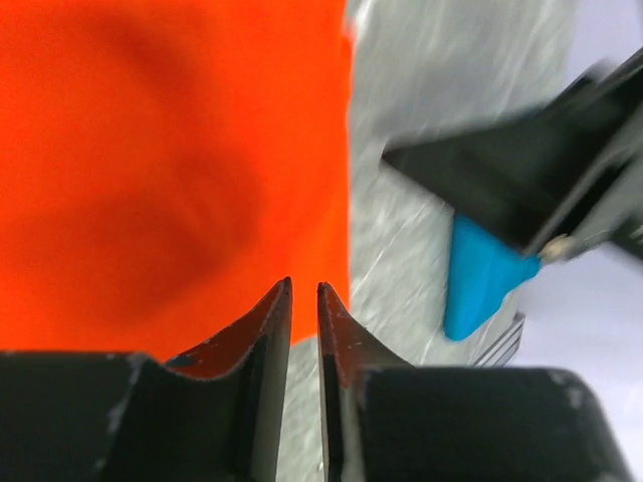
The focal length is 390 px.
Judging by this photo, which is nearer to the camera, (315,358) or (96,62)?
(96,62)

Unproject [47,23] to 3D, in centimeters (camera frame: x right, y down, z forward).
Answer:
(-8.8, -7.1, 12.5)

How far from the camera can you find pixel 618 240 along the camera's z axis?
182 mm

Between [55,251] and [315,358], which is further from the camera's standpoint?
[315,358]

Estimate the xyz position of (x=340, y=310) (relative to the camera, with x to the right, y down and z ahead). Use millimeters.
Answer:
(6, 19, 112)

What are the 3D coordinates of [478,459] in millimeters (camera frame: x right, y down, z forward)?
(12, 16, 29)

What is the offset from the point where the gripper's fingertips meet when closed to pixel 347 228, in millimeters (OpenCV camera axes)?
(24, -28, 109)

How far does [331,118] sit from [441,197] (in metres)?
0.077

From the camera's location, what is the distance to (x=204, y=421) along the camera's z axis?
0.170ft

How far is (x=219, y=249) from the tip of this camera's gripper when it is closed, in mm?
62

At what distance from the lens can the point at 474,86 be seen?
0.342m

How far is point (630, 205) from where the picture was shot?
0.162 metres

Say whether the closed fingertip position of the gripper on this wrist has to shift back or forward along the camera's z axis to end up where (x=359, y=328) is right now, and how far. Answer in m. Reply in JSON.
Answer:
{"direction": "back", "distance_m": 0.051}

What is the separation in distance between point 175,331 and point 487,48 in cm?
33.8

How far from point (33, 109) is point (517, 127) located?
7.26 inches

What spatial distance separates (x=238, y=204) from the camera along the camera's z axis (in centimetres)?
19.2

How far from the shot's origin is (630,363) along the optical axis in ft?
1.846

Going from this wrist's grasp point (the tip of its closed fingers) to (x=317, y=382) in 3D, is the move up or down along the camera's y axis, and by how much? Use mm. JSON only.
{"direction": "down", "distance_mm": 94}

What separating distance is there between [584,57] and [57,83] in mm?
562

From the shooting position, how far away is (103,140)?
144 mm

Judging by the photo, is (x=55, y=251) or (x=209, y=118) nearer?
(x=55, y=251)

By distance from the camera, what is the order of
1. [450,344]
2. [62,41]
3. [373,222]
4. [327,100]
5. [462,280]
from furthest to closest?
1. [450,344]
2. [462,280]
3. [373,222]
4. [327,100]
5. [62,41]

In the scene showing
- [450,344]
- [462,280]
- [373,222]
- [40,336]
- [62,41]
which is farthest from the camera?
[450,344]

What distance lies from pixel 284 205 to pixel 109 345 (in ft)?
0.348

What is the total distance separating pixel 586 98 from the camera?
0.155 meters

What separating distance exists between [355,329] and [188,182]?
0.359 feet

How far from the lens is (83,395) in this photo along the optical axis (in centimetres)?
3.2
